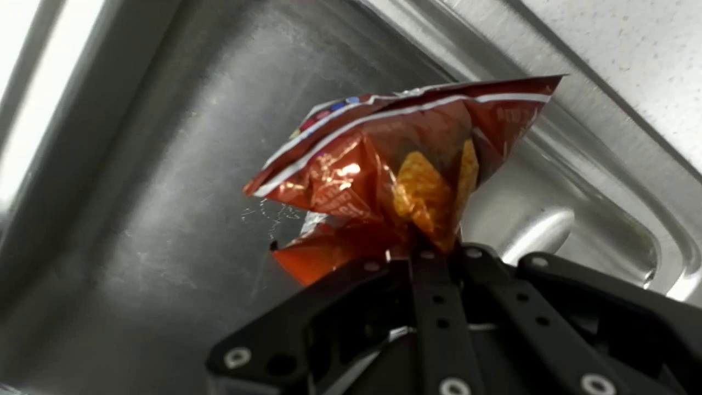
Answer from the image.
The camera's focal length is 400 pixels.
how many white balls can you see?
there aren't any white balls in view.
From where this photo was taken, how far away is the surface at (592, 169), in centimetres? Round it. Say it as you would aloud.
thirty-one centimetres
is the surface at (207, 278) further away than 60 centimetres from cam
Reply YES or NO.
NO
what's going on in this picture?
a black gripper is up against a shiny, crinkled red packet with orange chips pictured on it, above a grey metal surface.
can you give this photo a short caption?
a crumpled red snack packet at the tips of a black gripper.
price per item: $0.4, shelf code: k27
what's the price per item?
the price per item is $0.4.
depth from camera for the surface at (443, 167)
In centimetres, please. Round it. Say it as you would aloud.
thirteen centimetres
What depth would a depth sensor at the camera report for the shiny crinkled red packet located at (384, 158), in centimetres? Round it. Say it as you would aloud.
thirteen centimetres
